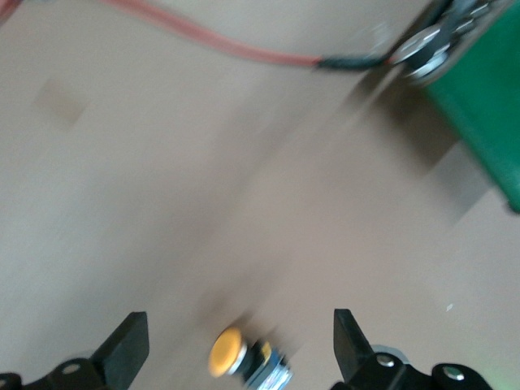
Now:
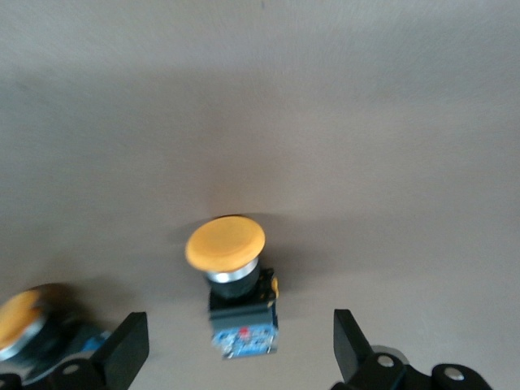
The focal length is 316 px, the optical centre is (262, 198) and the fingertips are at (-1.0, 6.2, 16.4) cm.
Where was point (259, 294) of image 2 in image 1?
[258, 360]
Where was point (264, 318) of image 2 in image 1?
[270, 369]
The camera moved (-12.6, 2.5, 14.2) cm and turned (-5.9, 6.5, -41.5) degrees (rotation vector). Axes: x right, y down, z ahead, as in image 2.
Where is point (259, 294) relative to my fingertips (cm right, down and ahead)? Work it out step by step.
In image 1: (258, 360)
Lens distortion: small
Corrected for the turn = (258, 360) rotated by (5.9, -6.5, 41.5) degrees = (132, 273)
Shift in x = 132 - 259 = -127 px
Pixels from centre = 132 - 262 = -130 px
Depth = (focal length * move right - pixels from centre * move ahead) / shift = (316 * (-12.6) - (-130) * 14.2) / (-127) = (-3981.6 - (-1846)) / (-127) = -2135.6 / (-127) = 16.8 cm
Right of the camera = (x - centre x) * depth / focal length = (259 - 262) * 16.8 / 316 = -0.2 cm
Down from the camera = (y - centre y) * depth / focal length = (294 - 198) * 16.8 / 316 = 5.1 cm
From the fingertips = (right, down, depth) - fingertips = (-0.2, 5.1, 16.8) - (-1.0, 6.2, 16.4) = (0.8, -1.1, 0.4) cm
If I closed now, would that point be between the fingertips? maybe
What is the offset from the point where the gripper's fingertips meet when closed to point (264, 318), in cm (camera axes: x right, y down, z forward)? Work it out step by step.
In image 1: (270, 369)
Lens distortion: small
Corrected for the turn = (270, 369) rotated by (5.9, -6.5, 41.5) degrees = (135, 287)
Shift in x = 135 - 264 = -129 px
Pixels from centre = 135 - 262 = -127 px
Depth = (focal length * move right - pixels from centre * move ahead) / shift = (316 * (-12.6) - (-127) * 14.2) / (-129) = (-3981.6 - (-1803.4)) / (-129) = -2178.2 / (-129) = 16.9 cm
Right of the camera = (x - centre x) * depth / focal length = (264 - 262) * 16.9 / 316 = 0.1 cm
Down from the camera = (y - centre y) * depth / focal length = (318 - 198) * 16.9 / 316 = 6.4 cm
From the fingertips = (right, down, depth) - fingertips = (0.1, 6.4, 16.9) - (-1.0, 6.2, 16.4) = (1.1, 0.2, 0.5) cm
If I closed now, would that point be between the fingertips? yes
